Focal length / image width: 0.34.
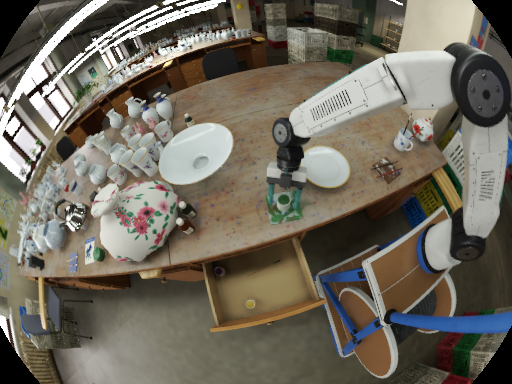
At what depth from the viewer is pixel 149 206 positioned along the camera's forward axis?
1.603 ft

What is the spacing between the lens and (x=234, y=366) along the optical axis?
2.707 ft

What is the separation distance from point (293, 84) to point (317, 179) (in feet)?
2.568

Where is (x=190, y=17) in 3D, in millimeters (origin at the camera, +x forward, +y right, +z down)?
(7288, -4698, -12516)

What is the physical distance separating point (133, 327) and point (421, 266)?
2076mm

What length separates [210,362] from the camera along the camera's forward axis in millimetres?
846

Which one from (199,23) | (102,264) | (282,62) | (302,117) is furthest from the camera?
(199,23)

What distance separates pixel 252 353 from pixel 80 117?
192.19 inches

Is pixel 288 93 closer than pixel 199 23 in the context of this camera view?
Yes

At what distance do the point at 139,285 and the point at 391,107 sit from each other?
192.2 centimetres

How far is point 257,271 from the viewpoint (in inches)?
31.27

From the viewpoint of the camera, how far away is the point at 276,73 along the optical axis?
1.117 meters

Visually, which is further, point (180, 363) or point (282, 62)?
point (282, 62)

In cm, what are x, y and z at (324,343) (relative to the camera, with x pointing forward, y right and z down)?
(85.3, 49.8, 110.1)

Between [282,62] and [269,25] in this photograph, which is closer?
[282,62]

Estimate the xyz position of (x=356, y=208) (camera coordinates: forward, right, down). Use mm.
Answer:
(549, 360, 59)

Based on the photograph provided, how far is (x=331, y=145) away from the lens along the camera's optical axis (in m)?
0.699

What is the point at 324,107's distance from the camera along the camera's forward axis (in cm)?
28.8

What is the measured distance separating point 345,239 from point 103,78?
8.766 m

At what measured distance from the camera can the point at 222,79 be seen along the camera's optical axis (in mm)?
1162

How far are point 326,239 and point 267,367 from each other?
3.667 ft

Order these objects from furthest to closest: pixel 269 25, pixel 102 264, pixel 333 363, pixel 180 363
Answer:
pixel 269 25 → pixel 180 363 → pixel 333 363 → pixel 102 264

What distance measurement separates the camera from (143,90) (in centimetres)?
271.7
